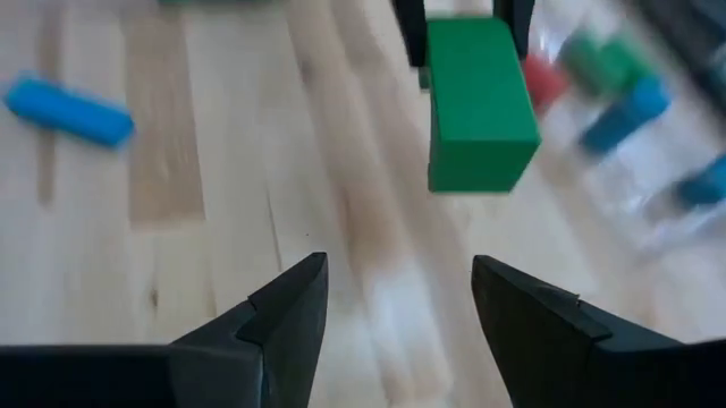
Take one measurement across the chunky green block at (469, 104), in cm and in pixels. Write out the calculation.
Actual size ≈ 3.0 cm
Endpoints: (432, 105), (530, 104)
Apparent size = √((530 - 432)² + (105 - 104)²) = 98 px
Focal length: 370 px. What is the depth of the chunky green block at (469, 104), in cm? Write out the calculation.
Distance from the camera = focal length · actual size / apparent size = 370 · 3.0 / 98 = 11.3 cm
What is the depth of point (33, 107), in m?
0.244
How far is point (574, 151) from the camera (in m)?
0.320
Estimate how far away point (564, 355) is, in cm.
6.3
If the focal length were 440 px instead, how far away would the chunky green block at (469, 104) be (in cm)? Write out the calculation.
Distance from the camera = focal length · actual size / apparent size = 440 · 3.0 / 98 = 13.5 cm
